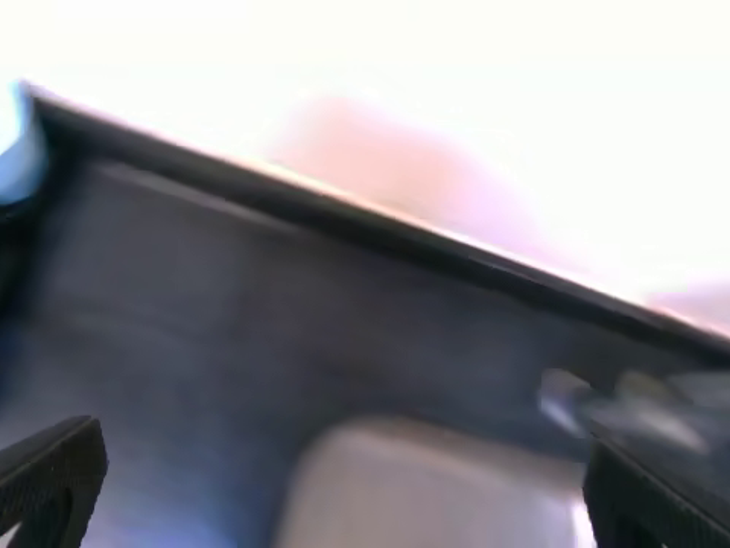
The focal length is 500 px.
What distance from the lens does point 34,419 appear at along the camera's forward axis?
1.110ft

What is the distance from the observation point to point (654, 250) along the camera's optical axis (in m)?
0.391

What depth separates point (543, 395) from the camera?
1.493 feet

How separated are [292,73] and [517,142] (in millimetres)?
140

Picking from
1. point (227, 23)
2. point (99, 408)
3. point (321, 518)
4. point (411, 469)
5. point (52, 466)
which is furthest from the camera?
point (411, 469)

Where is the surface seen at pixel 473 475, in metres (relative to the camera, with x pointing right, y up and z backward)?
(0.090, -0.168, -0.417)

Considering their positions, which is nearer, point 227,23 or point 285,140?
point 227,23

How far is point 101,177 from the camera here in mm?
389

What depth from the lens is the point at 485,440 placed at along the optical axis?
0.429 m

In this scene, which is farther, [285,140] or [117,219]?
[117,219]

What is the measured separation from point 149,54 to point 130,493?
0.296 meters

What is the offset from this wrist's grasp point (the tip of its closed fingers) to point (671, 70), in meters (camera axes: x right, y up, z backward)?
(0.146, 0.130, -0.139)

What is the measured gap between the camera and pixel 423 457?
410 millimetres

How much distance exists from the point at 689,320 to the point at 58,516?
538mm

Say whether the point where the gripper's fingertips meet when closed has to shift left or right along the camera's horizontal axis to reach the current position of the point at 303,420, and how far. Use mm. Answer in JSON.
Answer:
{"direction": "left", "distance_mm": 45}

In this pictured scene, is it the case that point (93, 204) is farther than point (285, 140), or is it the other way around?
point (93, 204)

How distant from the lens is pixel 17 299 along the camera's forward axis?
35.1 cm

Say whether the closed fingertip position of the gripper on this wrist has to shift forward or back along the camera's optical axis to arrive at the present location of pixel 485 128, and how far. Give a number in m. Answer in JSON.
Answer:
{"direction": "forward", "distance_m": 0.203}

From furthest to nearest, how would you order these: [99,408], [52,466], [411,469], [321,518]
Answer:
[411,469]
[321,518]
[99,408]
[52,466]

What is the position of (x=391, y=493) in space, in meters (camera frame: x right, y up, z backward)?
(0.021, -0.175, -0.395)

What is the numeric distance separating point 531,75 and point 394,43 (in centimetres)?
7.1

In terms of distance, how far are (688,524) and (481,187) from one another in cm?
30.6

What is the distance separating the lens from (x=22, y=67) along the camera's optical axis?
0.326 m

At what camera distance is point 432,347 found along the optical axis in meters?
0.436

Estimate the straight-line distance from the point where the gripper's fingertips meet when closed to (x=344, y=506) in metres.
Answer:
0.321

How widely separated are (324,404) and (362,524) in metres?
0.096

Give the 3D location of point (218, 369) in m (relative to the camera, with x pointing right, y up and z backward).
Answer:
(-0.114, -0.074, -0.382)
